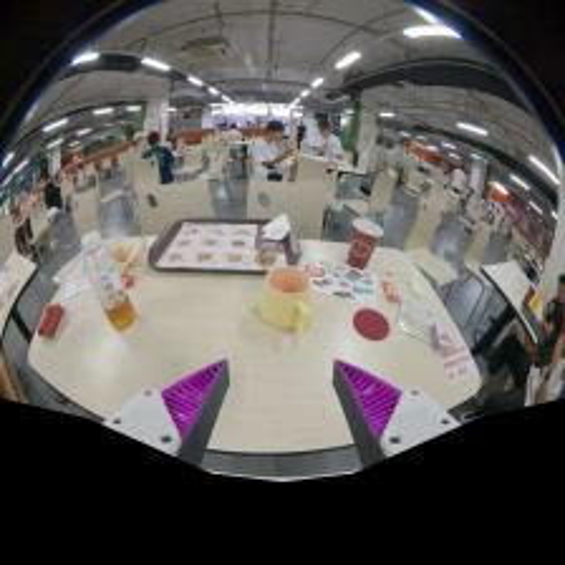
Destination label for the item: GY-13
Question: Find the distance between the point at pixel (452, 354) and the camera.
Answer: 38.4 cm.

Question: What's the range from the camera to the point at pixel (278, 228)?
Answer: 69.2 cm.

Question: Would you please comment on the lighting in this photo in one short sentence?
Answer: The room is brightly lit by rows of white ceiling lights.

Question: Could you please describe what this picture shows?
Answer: A gripper with purple-lined fingers faces a pale table holding a mug, a bottle, a tray and other small items in a large canteen-like room with people seated in the background.

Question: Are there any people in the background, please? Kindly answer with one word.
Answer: Yes

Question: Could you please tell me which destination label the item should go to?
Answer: GY-13

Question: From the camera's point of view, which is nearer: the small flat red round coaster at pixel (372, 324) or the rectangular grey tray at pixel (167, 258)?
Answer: The small flat red round coaster.

